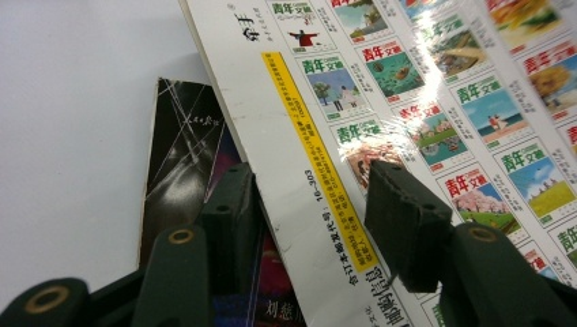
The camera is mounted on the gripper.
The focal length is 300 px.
How much distance lies between the cover near <423, 89> and the surface at <166, 130>, point to point, in cm? Return JSON.

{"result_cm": 12.6}

How far away from the viewer does the surface at <470, 106> sit, in cm? Return JSON.

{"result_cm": 15.1}

Check whether the surface at <166, 130> lies at a greater depth than the surface at <125, 83>. Return JSON.

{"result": false}

Range to the surface at <91, 218>, in cm? Return JSON.

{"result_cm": 12.7}

Estimate the distance between the camera and the surface at <294, 86>. [cm] Return JSON.

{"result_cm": 11.4}

At what distance from the camera does the cover near <423, 89> appear, in cm? Return JSON.

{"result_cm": 14.6}

From this vantage point, how far off is the surface at <223, 156>, in cm? Return JSON.

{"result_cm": 13.8}

